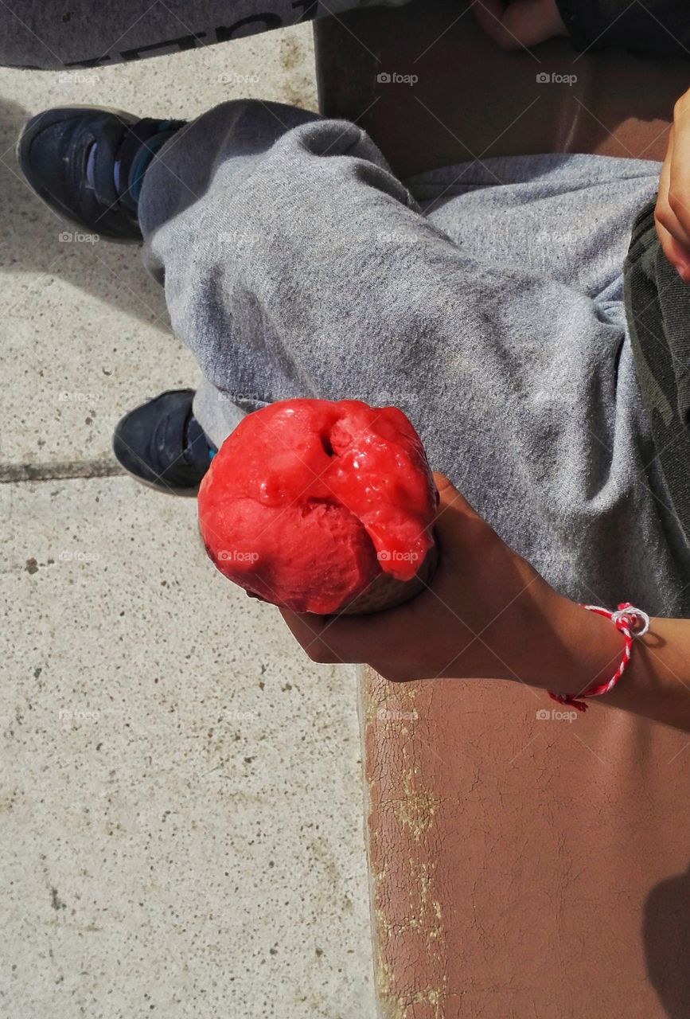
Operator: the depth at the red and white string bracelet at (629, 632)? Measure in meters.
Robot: 0.389 meters, roughly.
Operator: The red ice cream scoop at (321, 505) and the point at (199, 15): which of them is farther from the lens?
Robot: I'd go with the point at (199, 15).
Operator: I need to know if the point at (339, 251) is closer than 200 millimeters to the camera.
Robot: Nope
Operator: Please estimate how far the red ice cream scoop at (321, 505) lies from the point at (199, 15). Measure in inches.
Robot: roughly 11.1 inches
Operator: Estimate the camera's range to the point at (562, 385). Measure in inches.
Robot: Somewhere near 16.5 inches.
